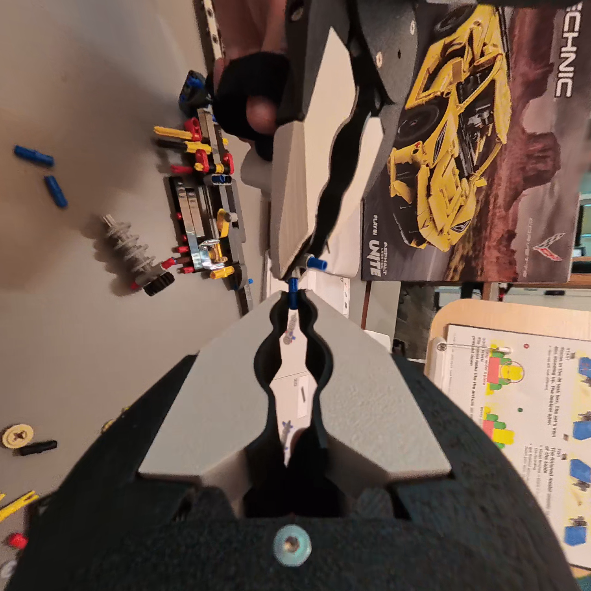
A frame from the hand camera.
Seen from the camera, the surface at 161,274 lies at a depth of 21.3 centimetres.
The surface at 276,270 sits 15.3 centimetres from the camera.
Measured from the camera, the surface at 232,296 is 29.9 centimetres away.
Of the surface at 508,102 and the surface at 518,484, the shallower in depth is the surface at 518,484.
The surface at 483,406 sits 41.9 centimetres from the camera.
